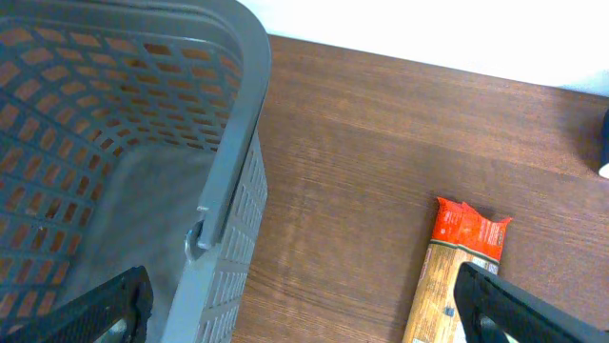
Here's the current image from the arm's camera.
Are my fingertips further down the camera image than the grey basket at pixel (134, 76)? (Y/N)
Y.
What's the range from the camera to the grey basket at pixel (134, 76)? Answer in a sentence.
In camera coordinates, the grey basket at pixel (134, 76) has a depth of 12.5 inches.
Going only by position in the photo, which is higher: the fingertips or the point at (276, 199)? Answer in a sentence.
In the photo, the point at (276, 199) appears higher than the fingertips.
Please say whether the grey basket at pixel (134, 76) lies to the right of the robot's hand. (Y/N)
N
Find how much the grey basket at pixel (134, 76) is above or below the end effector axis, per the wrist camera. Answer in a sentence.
In the tool frame, the up-or-down offset from the tool line to the grey basket at pixel (134, 76) is 0.8 inches up.
